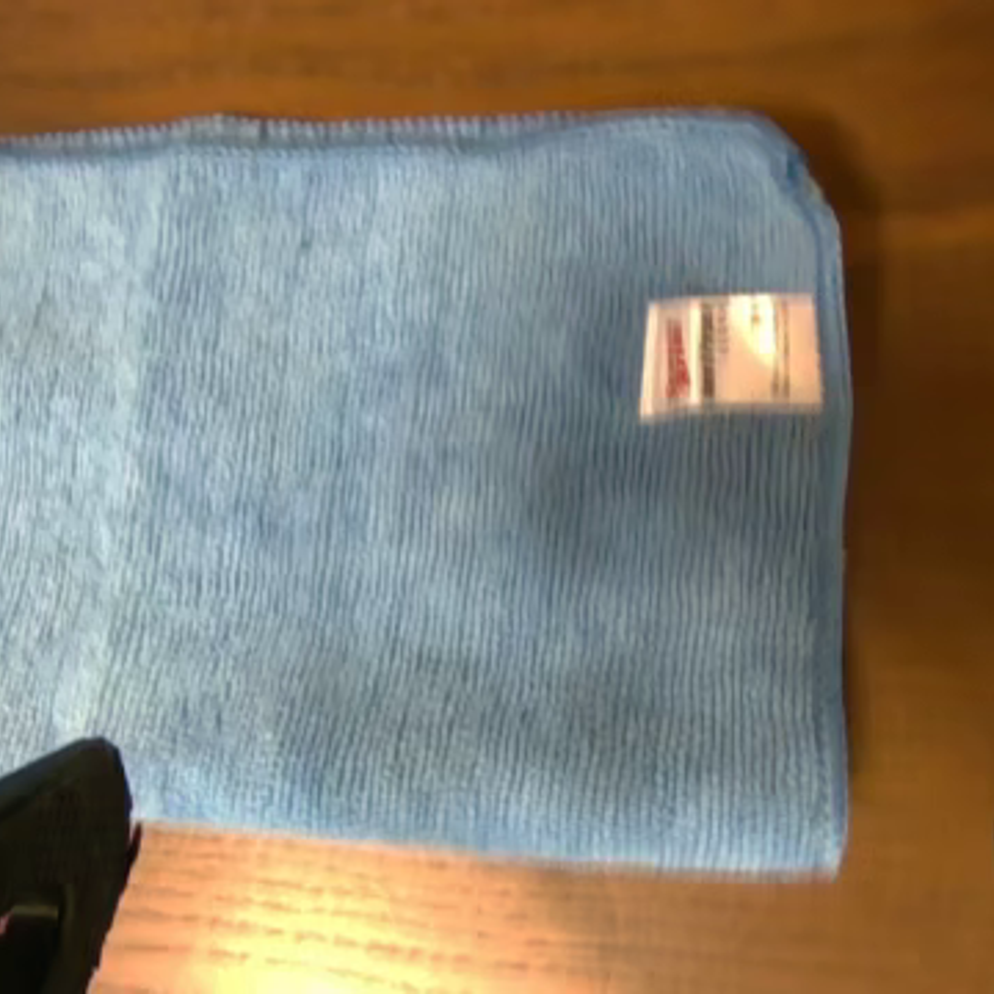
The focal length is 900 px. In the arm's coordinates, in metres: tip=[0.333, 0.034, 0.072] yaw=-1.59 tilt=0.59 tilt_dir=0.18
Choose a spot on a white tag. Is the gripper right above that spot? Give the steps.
White tag: pixel (727, 343)
Where the gripper would land: (605, 747)
Error right in the image ≈ 0.023 m
Error up in the image ≈ 0.072 m
Image right, in the arm's axes = (cos(yaw), sin(yaw)) = (cos(-1.59), sin(-1.59)) = (-0.019, -1.000)
Image up, in the arm's axes = (-sin(yaw), cos(yaw)) = (1.000, -0.019)
Move = error right * image right + error up * image up = 0.023 * (-0.019, -1.000) + 0.072 * (1.000, -0.019) = (0.072, -0.024) m
Target = tip + move = (0.333, 0.034) + (0.072, -0.024) = (0.405, 0.010) m
Length of the move = sqrt(0.072^2 + (-0.024)^2) = 0.076 m
Lined up (within 0.02 m)? 0.076 >= 0.02, so no
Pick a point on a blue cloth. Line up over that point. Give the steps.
Blue cloth: pixel (183, 473)
Where the gripper would land: (605, 747)
Error right in the image ≈ -0.086 m
Error up in the image ≈ 0.050 m
Image right, in the arm's axes = (cos(yaw), sin(yaw)) = (cos(-1.59), sin(-1.59)) = (-0.019, -1.000)
Image up, in the arm's axes = (-sin(yaw), cos(yaw)) = (1.000, -0.019)
Move = error right * image right + error up * image up = -0.086 * (-0.019, -1.000) + 0.050 * (1.000, -0.019) = (0.052, 0.085) m
Target = tip + move = (0.333, 0.034) + (0.052, 0.085) = (0.385, 0.119) m
Length of the move = sqrt(0.052^2 + 0.085^2) = 0.100 m
Already lined up (within 0.02 m)? 0.100 >= 0.02, so no
